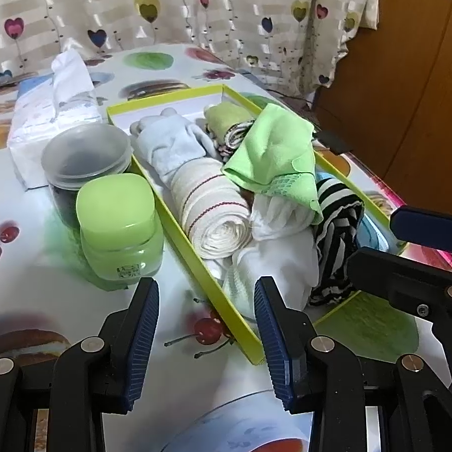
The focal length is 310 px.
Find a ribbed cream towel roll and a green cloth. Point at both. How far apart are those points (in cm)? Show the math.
Ribbed cream towel roll: at (212, 208), depth ≈ 18.4 cm
Green cloth: at (273, 163), depth ≈ 18.1 cm
Difference across the image ≈ 4.6 cm
Depth difference = 18.4 - 18.1 = 0.3 cm
Straight-line distance = √(difference across the image² + depth difference²) = √(4.6² + 0.3²) = 4.6 cm
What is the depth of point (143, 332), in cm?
9.1
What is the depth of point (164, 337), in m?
0.181
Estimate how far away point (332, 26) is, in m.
0.770
